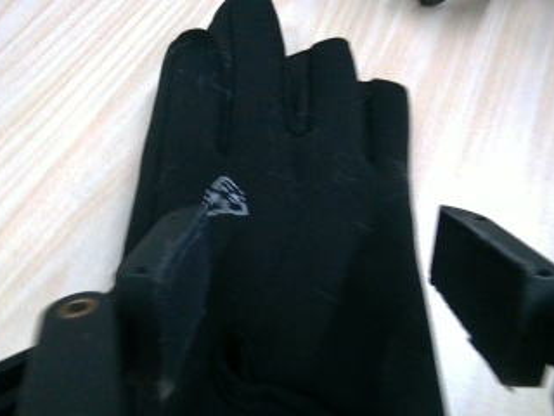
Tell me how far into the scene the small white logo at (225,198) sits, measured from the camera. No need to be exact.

0.15 m.

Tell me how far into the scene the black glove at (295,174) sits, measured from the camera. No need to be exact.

0.16 m.

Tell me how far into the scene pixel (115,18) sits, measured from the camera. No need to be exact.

0.20 m.

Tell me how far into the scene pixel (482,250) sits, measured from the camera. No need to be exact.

0.08 m.

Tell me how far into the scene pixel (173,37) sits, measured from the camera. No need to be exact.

0.19 m.

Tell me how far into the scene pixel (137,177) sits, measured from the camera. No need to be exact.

0.16 m.

